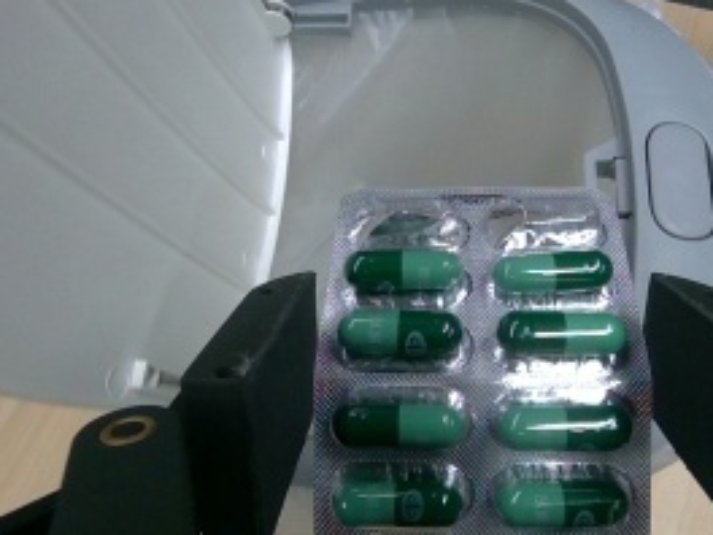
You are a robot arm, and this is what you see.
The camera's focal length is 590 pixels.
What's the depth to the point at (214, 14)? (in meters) Its depth is about 0.20 m.
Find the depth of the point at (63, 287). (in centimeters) Around 14 cm.
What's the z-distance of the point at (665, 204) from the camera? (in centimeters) Around 17 cm.
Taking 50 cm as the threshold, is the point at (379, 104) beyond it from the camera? nope
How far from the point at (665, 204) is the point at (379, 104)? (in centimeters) Around 13 cm.
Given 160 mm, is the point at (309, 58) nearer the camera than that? nope
